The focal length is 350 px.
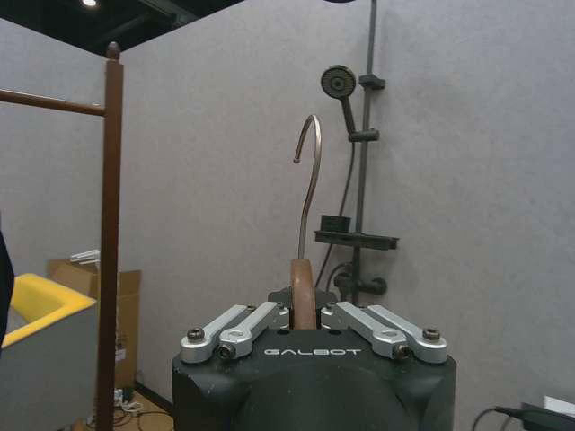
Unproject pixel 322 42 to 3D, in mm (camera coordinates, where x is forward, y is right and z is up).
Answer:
(1411, 152, 703)

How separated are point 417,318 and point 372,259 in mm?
244

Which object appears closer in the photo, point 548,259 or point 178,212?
point 548,259

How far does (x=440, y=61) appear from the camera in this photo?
3.742ft

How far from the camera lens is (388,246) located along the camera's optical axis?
1.140 meters

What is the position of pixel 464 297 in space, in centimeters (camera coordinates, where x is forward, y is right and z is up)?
(109.0, 56.0, -24.9)

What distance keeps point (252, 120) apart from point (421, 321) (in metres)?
1.100

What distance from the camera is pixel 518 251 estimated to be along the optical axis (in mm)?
1009

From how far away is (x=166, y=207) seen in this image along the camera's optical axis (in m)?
2.014

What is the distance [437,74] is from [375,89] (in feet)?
0.675

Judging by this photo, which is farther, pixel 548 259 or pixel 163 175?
pixel 163 175

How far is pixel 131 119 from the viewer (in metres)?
2.258

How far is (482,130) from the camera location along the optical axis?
106.8 centimetres

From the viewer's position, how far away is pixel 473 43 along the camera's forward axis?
42.71 inches

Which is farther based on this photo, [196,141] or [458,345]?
[196,141]

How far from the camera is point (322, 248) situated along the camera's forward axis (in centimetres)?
139.5

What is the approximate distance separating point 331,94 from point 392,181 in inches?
14.38
